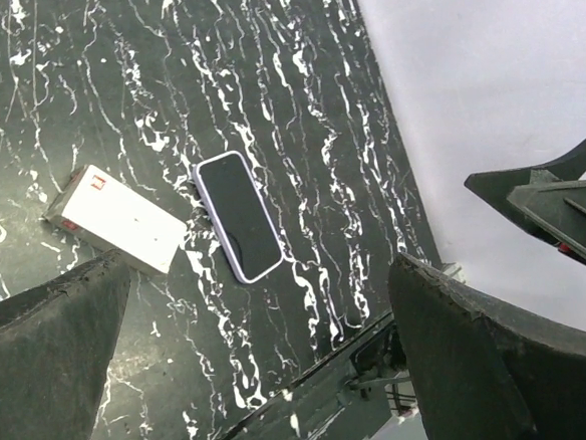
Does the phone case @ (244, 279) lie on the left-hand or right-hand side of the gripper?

Left

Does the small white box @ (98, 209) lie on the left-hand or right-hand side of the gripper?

Left

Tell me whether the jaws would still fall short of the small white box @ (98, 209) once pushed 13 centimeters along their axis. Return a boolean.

True

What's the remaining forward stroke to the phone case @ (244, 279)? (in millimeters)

170 millimeters

